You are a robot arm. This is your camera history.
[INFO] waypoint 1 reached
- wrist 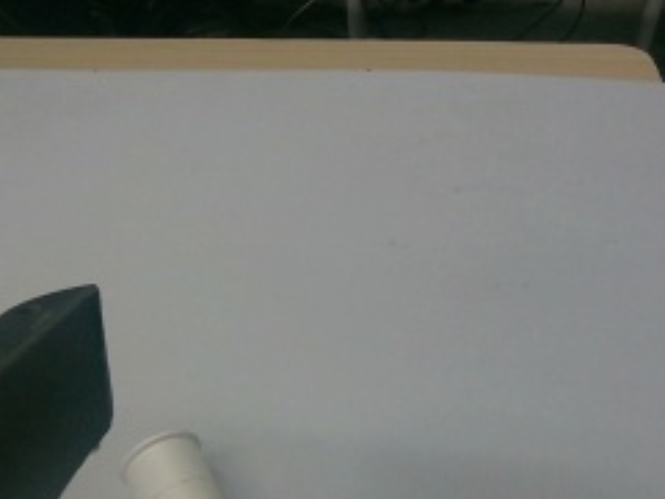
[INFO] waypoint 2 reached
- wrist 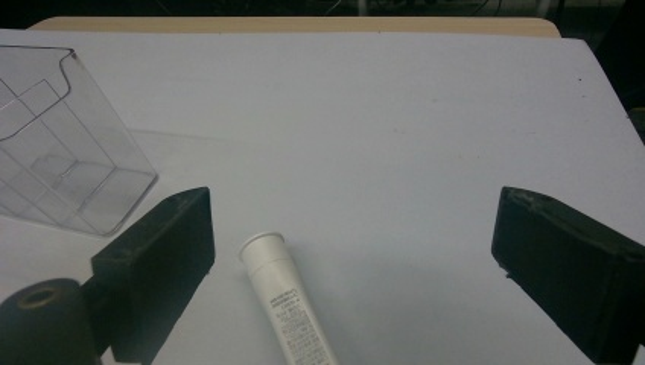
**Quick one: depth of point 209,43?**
The camera is 39.9 centimetres from point 209,43.

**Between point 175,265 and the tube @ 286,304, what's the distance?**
Estimated: 8.9 centimetres.

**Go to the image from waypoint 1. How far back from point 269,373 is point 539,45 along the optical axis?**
Depth difference is 22.0 centimetres.

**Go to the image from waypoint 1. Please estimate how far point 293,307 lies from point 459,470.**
roughly 9.6 centimetres

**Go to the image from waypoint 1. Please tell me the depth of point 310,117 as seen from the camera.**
That's 36.4 centimetres.

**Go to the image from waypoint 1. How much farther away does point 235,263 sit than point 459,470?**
It's 8.0 centimetres deeper.

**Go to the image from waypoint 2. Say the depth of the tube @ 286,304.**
Roughly 15.3 centimetres.

